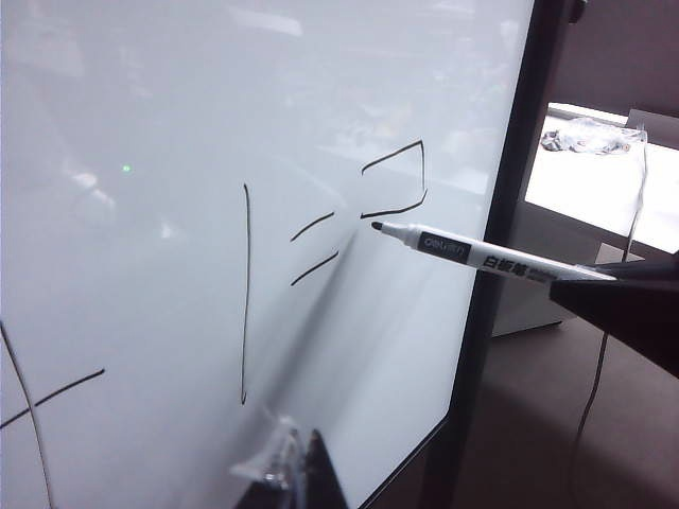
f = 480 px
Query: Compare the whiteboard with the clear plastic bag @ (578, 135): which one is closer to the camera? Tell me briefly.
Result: The nearer one is the whiteboard.
